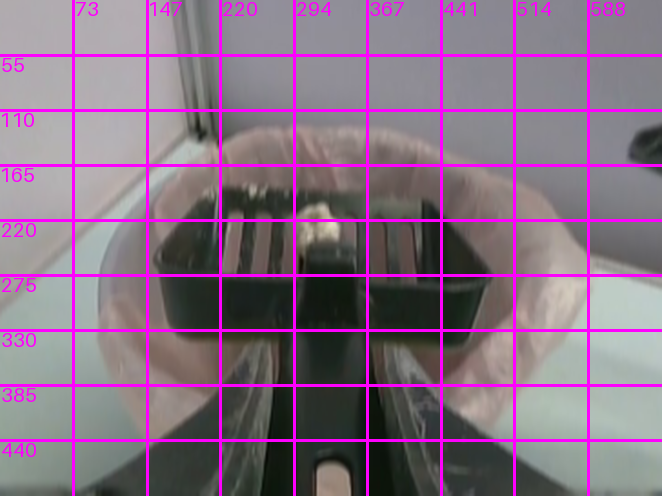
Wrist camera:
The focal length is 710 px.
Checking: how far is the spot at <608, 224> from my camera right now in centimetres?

Looks like 82.1 centimeters.

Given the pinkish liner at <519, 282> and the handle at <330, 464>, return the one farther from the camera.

the pinkish liner

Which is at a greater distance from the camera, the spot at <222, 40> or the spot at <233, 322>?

That would be the spot at <222, 40>.

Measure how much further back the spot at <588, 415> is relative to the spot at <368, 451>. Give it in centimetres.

Around 52.6 centimeters deeper.

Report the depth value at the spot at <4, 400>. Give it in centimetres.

I'd say 64.9 centimeters.

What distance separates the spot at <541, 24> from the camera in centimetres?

About 70.9 centimeters from the camera.

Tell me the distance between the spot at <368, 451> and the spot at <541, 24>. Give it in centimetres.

67.6 centimeters or so.

